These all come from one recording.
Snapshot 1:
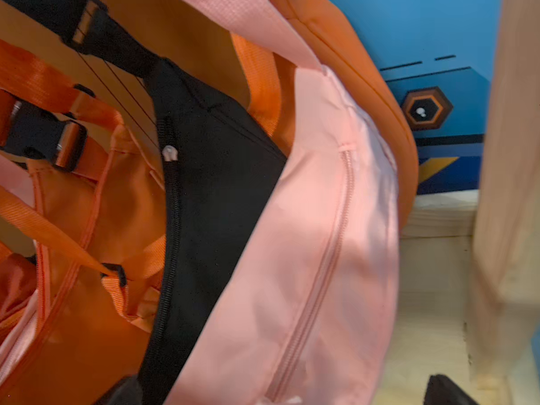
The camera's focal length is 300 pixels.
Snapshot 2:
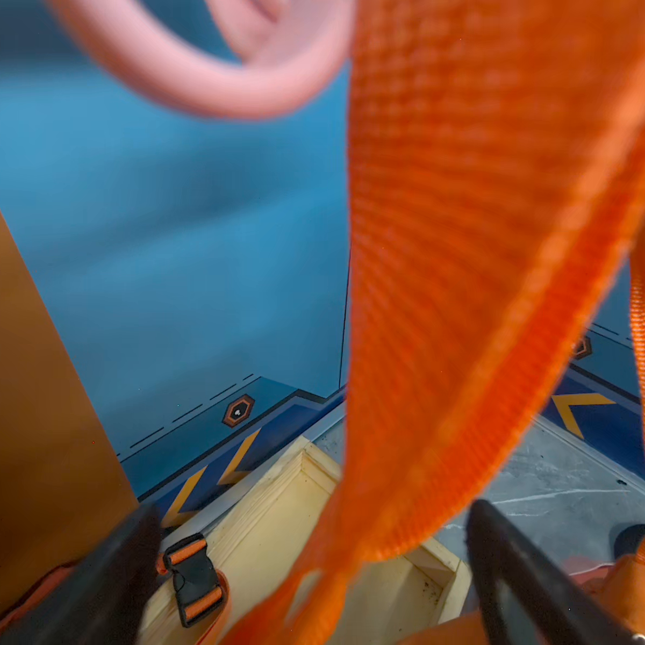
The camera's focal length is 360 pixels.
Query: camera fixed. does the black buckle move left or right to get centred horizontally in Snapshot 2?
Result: right
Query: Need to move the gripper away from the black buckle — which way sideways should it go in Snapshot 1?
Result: right
